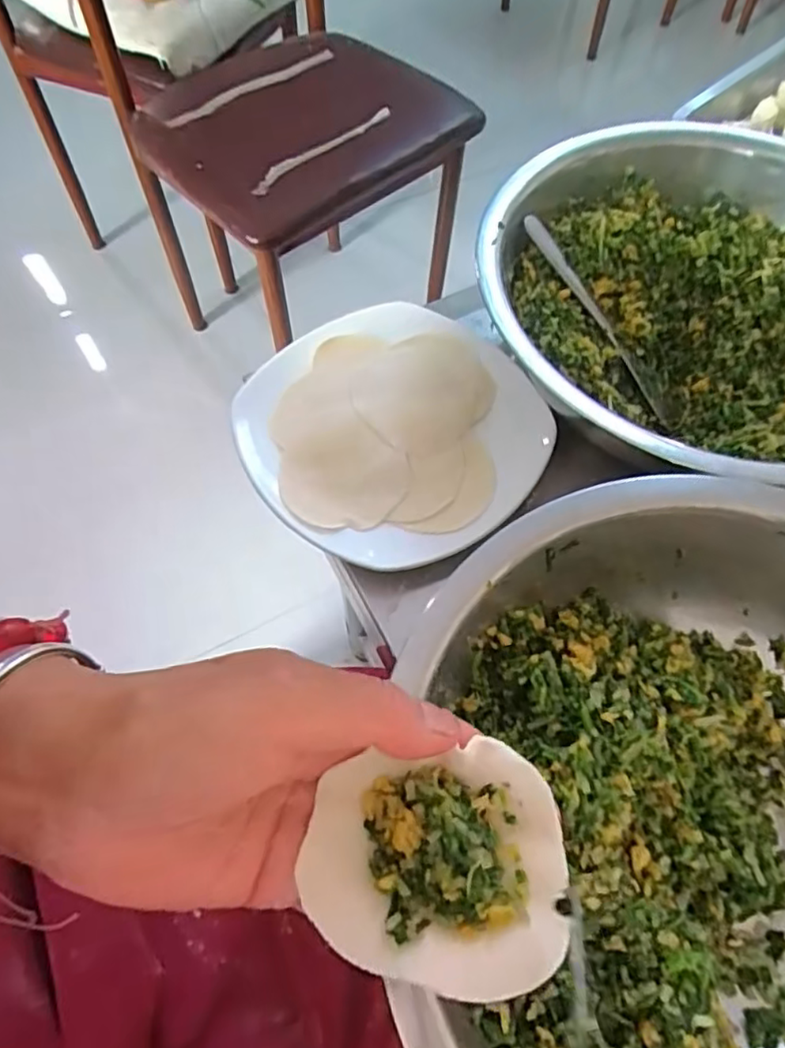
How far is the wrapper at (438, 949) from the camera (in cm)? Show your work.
Endpoints: (294, 870), (567, 870)
Physical size: about 8.3 cm
Size in pixels = 567 - 294 = 273 px
Focal length: about 620 px
Depth = focal length * physical size / size in pixels = 620 * 8.3 / 273 = 18.8 cm
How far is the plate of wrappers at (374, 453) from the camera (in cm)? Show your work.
Endpoints: (295, 340), (490, 535)
Physical size: about 17.1 cm
Size in pixels = sqrt((490 - 295)^2 + (535 - 340)^2) = 276 px
Depth = focal length * physical size / size in pixels = 620 * 17.1 / 276 = 38.4 cm
